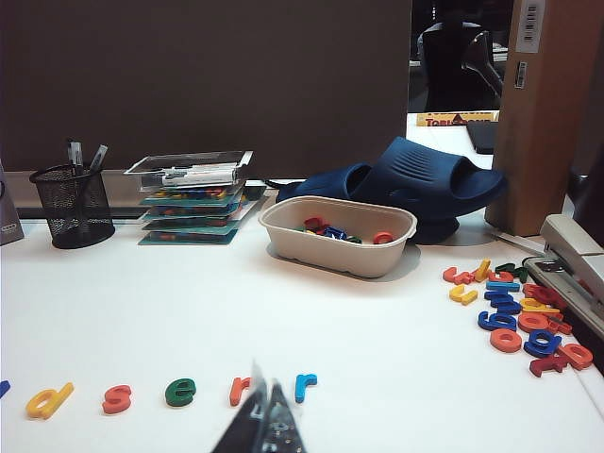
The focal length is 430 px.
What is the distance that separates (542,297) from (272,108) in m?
0.486

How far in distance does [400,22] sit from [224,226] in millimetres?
395

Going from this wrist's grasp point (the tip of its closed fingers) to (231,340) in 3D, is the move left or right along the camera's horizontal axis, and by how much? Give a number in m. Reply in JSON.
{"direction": "left", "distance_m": 0.060}

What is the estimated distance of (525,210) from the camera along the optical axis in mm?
536

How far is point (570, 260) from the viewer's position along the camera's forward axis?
40.9 centimetres

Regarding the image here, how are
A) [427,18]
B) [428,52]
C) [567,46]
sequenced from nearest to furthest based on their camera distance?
[567,46] → [428,52] → [427,18]

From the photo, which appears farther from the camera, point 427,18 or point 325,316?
point 427,18

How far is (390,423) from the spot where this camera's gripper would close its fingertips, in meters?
0.237

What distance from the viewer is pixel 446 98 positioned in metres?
2.915

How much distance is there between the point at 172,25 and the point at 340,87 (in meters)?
0.277

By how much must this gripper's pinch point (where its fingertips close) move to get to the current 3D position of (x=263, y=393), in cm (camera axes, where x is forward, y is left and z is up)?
(23.5, 2.5, -9.2)

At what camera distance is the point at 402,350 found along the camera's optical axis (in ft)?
1.205

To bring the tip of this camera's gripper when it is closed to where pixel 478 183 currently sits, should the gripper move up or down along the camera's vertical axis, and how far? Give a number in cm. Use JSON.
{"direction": "up", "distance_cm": 8.9}

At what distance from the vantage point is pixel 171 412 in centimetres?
32.0

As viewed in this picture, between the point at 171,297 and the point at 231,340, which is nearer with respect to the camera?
the point at 231,340

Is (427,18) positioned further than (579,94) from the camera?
Yes

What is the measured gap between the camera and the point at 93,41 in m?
0.695

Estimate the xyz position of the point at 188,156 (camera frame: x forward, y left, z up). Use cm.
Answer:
(69.7, 19.3, 11.2)

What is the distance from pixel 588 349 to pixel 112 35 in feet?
2.472

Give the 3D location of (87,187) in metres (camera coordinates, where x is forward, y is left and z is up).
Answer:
(0.587, 0.299, 0.051)

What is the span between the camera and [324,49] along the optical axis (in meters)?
0.662

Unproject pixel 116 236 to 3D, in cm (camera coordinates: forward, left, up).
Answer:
(62.3, 27.6, -1.6)

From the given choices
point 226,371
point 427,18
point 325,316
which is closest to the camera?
point 226,371

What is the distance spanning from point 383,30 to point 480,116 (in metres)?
0.699

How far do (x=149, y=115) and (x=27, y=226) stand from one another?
0.858 ft

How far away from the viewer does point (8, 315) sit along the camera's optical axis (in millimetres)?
450

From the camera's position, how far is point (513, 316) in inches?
15.81
